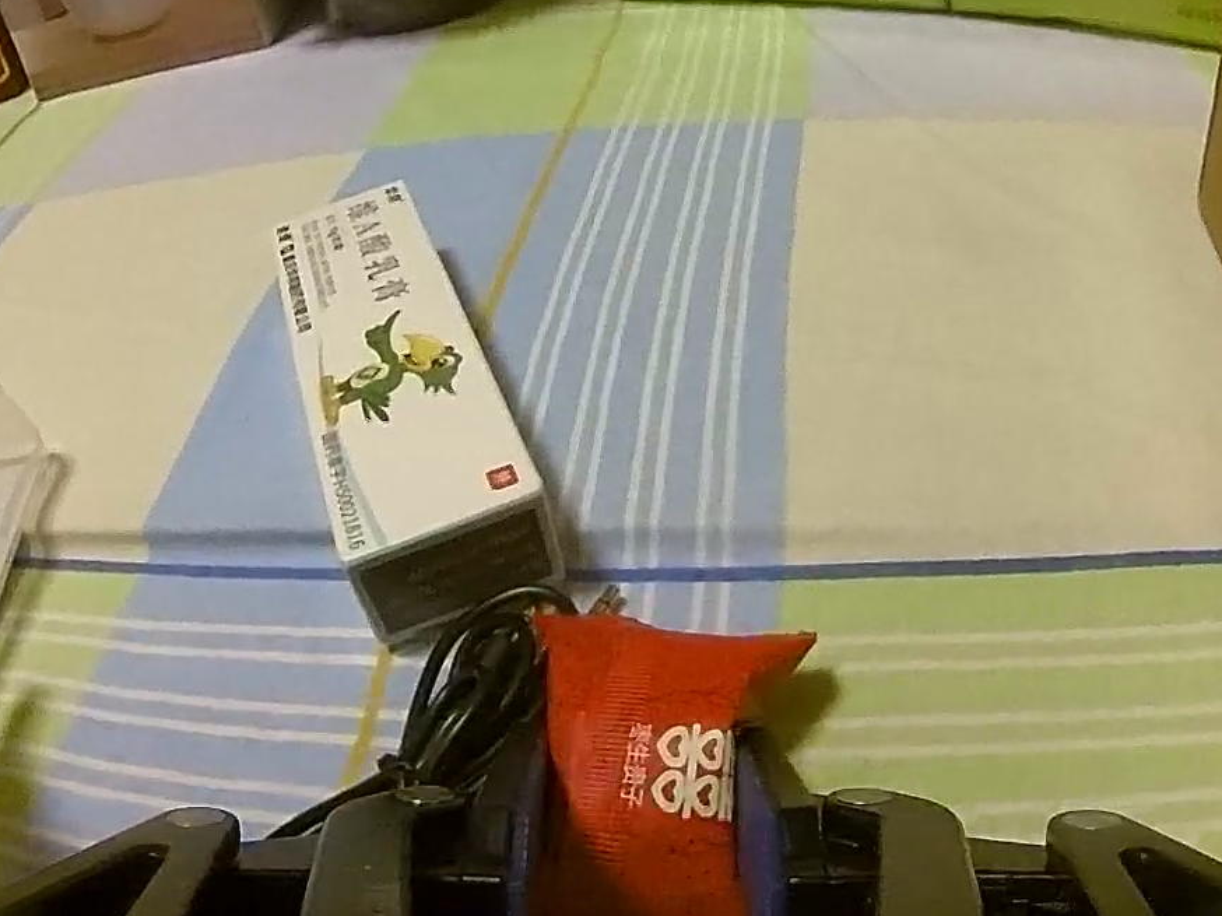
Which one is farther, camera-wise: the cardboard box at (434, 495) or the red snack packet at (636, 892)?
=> cardboard box
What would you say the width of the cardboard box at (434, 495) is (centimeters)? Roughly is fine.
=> 4
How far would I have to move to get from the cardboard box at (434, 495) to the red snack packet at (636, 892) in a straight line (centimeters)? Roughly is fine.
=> 8
